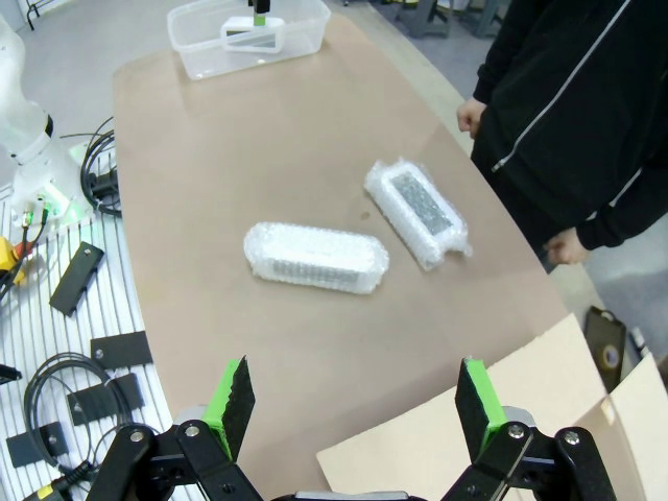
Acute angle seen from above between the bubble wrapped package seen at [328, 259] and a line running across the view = 7 degrees
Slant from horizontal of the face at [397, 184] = 3 degrees
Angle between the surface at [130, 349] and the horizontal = 5 degrees
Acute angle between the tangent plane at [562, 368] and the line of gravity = 83 degrees
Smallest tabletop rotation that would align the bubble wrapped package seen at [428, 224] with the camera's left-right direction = 59 degrees
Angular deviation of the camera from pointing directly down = 27 degrees
